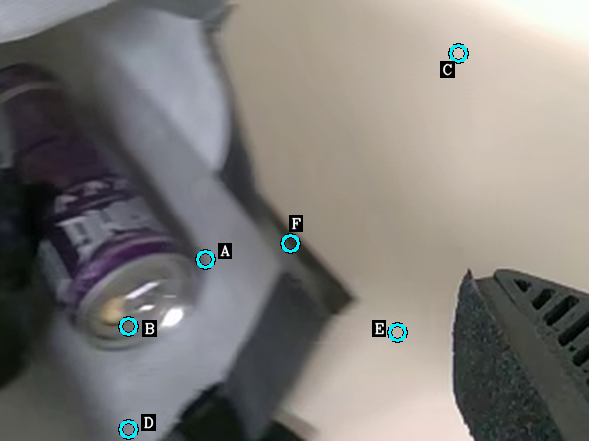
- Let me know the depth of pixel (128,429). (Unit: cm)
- About 33.3 cm.
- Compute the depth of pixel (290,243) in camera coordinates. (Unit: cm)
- About 37.3 cm.
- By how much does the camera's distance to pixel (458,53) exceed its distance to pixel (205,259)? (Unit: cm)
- About 8.7 cm.
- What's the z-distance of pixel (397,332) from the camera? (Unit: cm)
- About 34.2 cm.
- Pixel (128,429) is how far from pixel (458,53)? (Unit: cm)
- About 24.4 cm.
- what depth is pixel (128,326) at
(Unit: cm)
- About 32.5 cm.
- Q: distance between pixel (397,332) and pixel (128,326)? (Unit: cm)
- About 11.4 cm.
